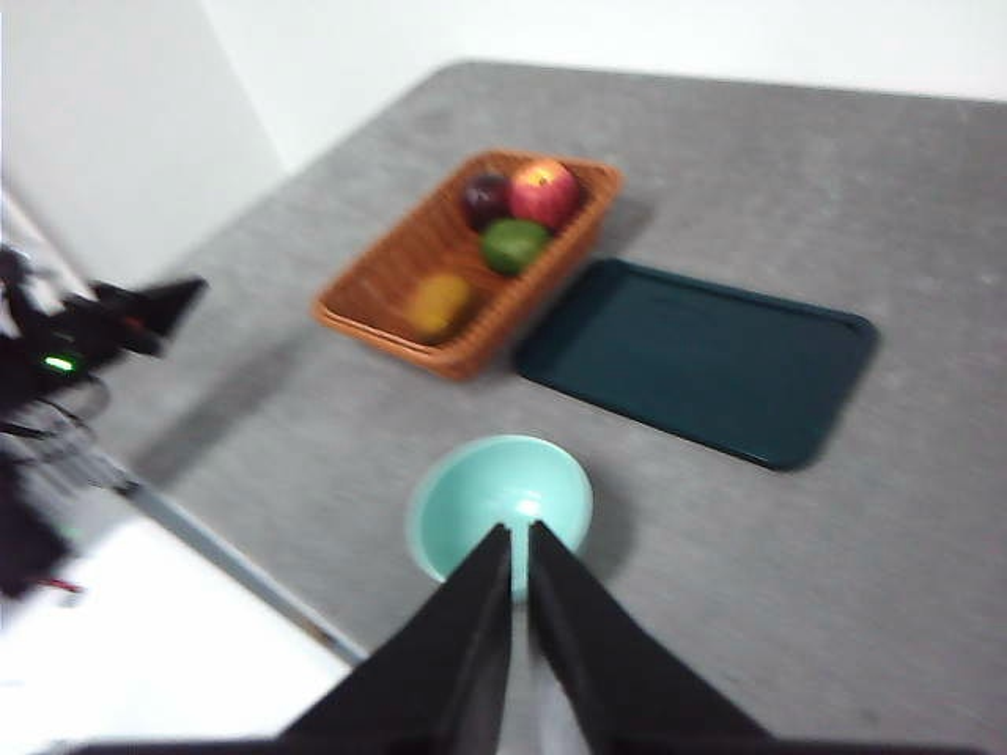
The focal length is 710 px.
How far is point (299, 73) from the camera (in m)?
1.431
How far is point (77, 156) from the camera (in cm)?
139.0
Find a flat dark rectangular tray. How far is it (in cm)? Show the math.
Position in the image: (697, 359)
Opposite edges: (557, 300), (846, 404)
Span in the image = √((846 − 557)² + (404 − 300)²) = 307 px
True span ≈ 26.7 cm
Depth = focal length × true span ÷ span in the image = 710 × 26.7 ÷ 307 = 61.7 cm
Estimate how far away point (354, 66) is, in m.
1.315
